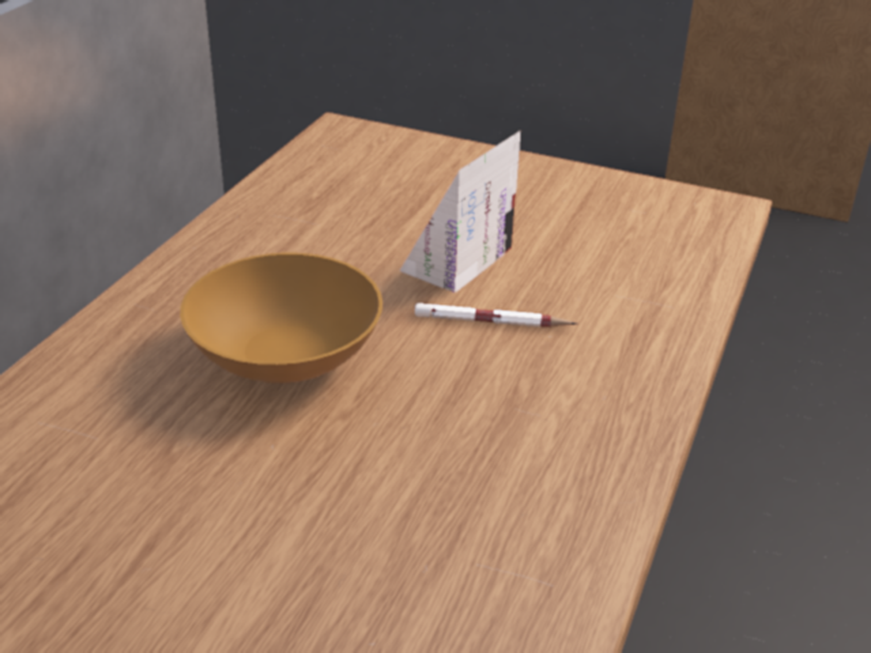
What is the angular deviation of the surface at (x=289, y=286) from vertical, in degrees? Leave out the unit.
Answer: 39
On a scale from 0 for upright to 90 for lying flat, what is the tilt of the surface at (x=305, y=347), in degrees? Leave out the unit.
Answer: 90
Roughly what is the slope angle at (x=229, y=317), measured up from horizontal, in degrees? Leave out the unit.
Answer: 42
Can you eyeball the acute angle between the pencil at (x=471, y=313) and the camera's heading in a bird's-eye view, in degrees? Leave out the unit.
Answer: 84
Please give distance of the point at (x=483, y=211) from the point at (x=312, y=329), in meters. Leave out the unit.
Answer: 0.193
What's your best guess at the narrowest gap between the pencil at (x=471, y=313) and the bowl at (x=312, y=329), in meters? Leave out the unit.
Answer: 0.054
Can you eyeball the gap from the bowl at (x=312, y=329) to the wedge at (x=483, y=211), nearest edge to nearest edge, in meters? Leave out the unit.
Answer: 0.083
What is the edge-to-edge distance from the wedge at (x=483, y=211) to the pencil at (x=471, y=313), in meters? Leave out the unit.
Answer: 0.036
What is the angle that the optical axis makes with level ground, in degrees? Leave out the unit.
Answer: 35
